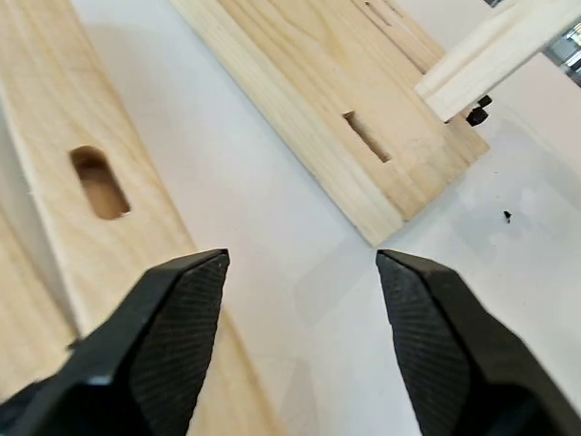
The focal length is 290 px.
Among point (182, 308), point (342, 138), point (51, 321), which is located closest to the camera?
point (182, 308)

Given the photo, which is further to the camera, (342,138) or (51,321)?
(342,138)

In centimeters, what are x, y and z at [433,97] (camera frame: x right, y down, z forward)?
(9.6, -8.0, 19.7)

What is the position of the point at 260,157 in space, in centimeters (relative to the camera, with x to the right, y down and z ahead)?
(-1.7, -3.3, 16.1)

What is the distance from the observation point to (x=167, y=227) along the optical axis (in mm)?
106

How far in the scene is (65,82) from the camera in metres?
0.12

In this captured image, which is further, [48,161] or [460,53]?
[460,53]

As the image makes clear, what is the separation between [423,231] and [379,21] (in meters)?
0.18

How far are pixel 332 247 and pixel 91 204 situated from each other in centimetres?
10.3

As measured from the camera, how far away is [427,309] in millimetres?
62

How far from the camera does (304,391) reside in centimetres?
10.7

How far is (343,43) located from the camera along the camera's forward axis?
204mm

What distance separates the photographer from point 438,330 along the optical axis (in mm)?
58

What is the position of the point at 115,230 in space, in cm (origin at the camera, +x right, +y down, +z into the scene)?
(-5.9, 0.5, 10.0)

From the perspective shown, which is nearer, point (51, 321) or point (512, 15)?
point (51, 321)

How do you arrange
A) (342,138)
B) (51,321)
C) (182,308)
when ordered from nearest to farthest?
(182,308), (51,321), (342,138)

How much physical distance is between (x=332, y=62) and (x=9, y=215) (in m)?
0.18

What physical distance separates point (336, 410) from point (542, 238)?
22.8 cm

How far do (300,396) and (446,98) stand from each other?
7.70 inches

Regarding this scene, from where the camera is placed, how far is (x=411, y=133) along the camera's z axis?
7.07 inches

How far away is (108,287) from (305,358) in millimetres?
76

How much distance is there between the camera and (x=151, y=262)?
98 mm

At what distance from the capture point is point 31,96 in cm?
11.3
